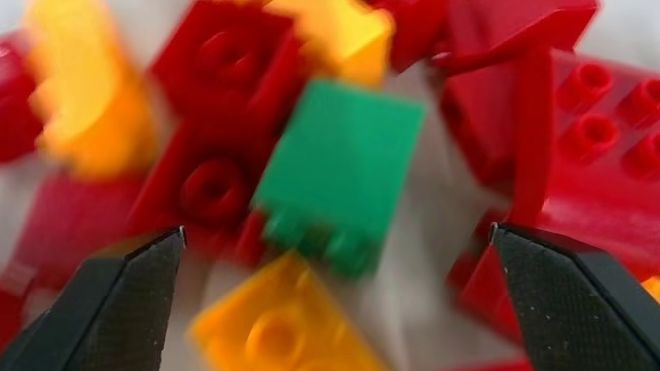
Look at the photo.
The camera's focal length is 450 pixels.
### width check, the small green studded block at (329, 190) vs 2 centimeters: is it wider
yes

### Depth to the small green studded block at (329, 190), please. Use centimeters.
10.3

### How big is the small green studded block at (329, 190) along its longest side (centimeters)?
4.5

